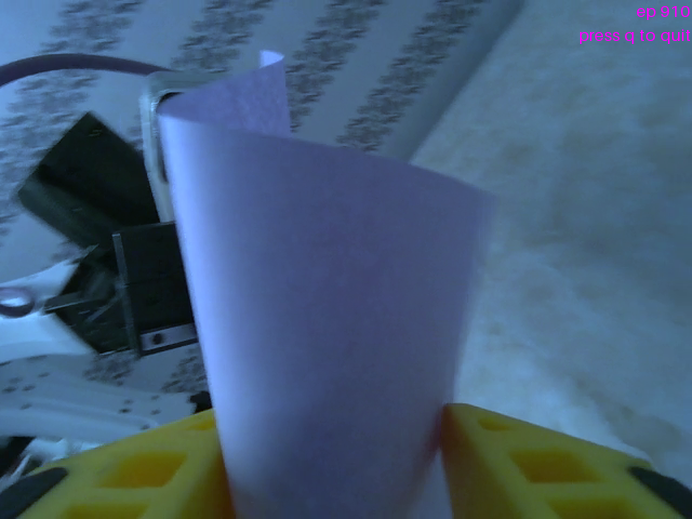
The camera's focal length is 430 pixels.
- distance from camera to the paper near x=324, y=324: 7 centimeters
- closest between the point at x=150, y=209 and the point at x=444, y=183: The point at x=444, y=183
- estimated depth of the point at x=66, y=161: 23 centimeters
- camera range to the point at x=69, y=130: 23 centimeters
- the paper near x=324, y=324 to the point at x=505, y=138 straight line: 53 centimeters
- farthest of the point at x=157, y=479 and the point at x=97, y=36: The point at x=97, y=36
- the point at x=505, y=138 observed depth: 53 centimeters
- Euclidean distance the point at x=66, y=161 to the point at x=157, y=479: 22 centimeters
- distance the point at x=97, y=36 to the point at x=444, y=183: 68 centimeters
